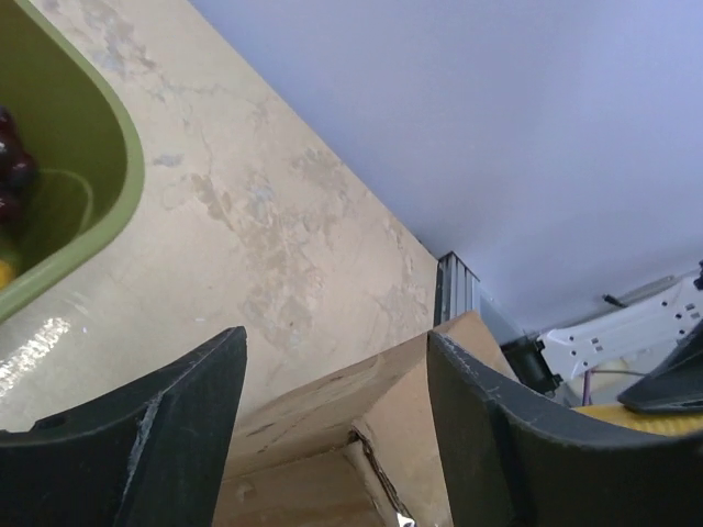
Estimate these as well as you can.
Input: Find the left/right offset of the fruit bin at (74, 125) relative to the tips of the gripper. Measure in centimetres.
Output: Left 14.0 centimetres.
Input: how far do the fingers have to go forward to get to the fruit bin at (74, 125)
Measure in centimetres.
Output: 12.4 centimetres.
